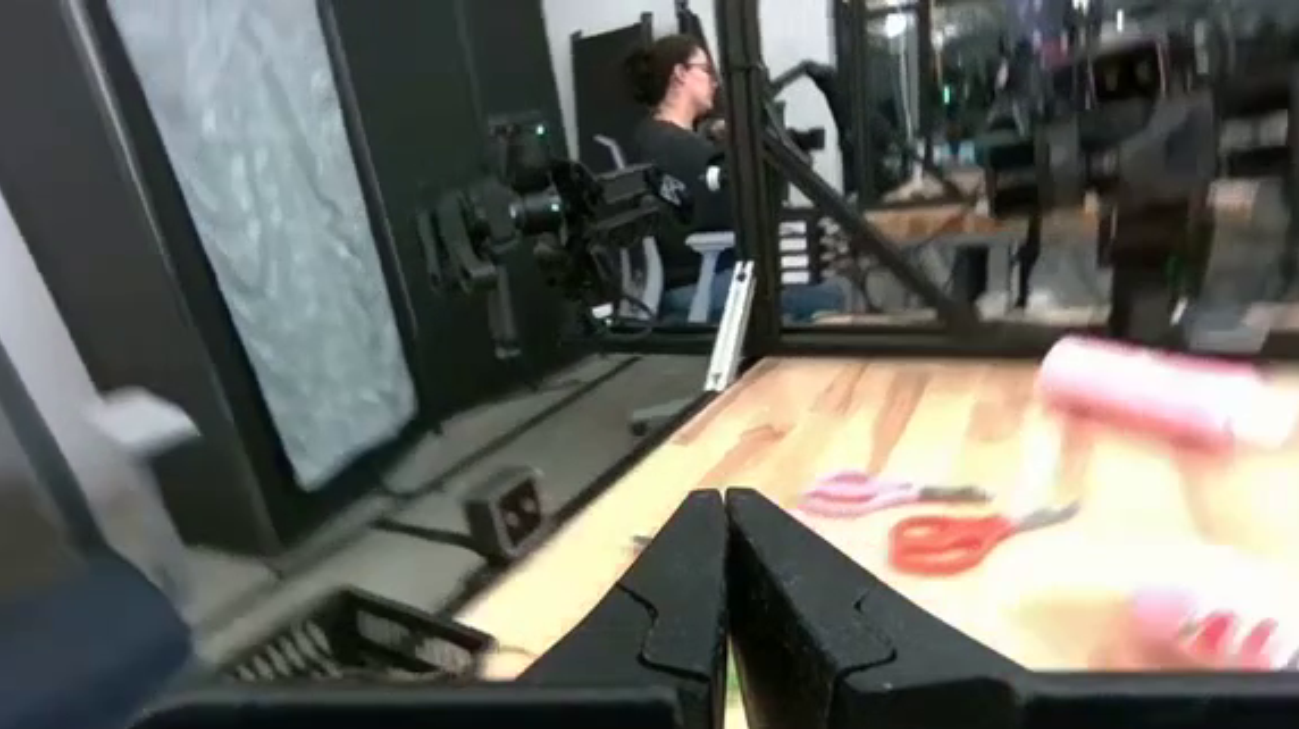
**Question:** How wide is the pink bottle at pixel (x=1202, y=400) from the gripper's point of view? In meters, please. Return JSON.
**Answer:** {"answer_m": 0.059}

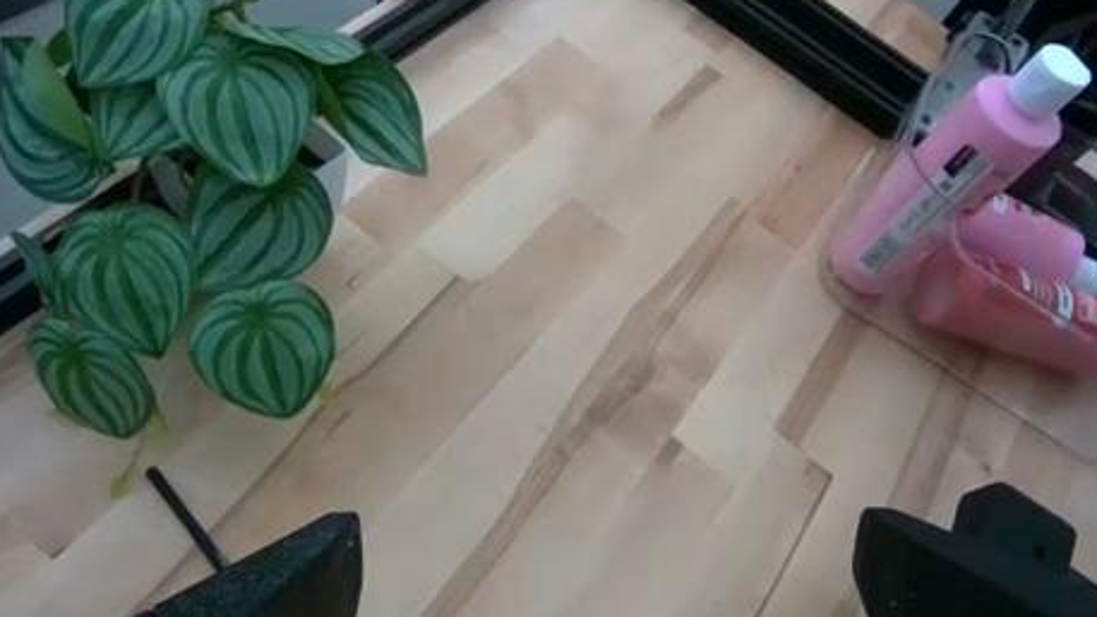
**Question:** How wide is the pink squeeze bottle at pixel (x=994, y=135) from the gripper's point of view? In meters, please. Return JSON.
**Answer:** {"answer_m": 0.044}

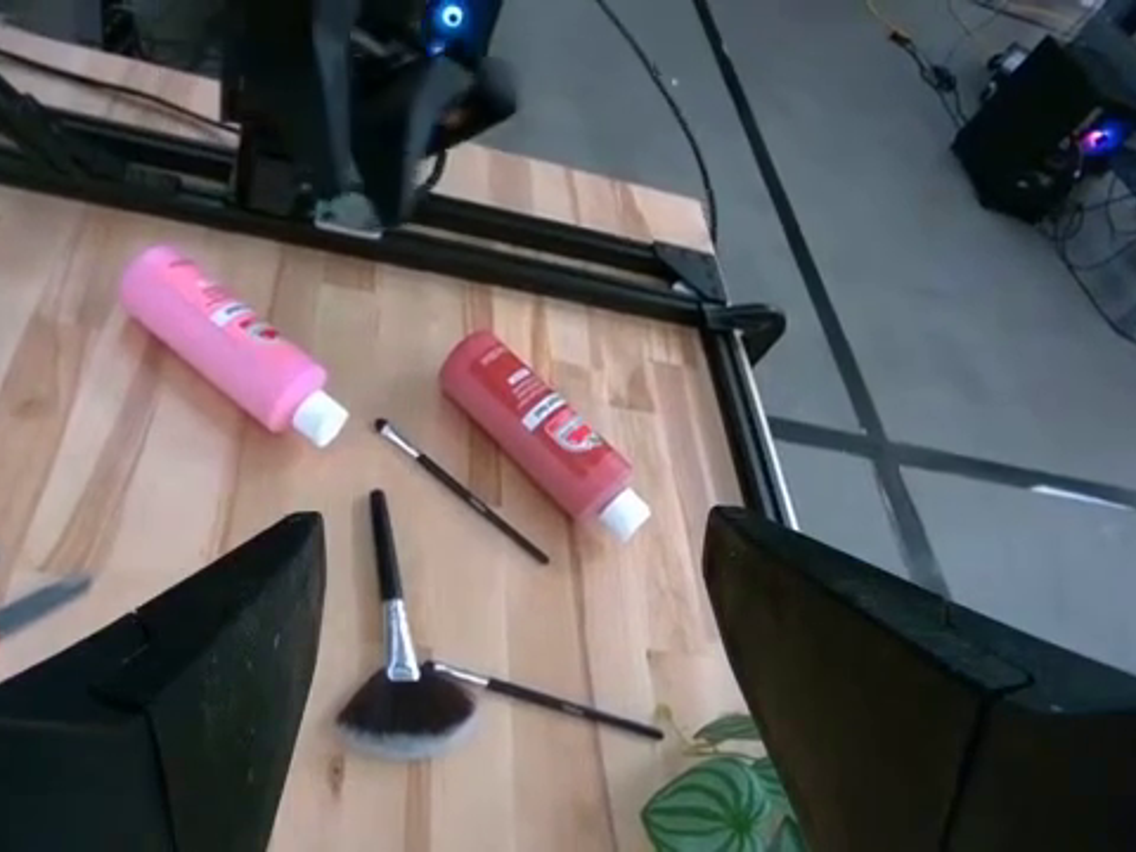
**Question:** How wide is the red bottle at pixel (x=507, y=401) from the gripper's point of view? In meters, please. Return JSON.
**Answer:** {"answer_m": 0.048}

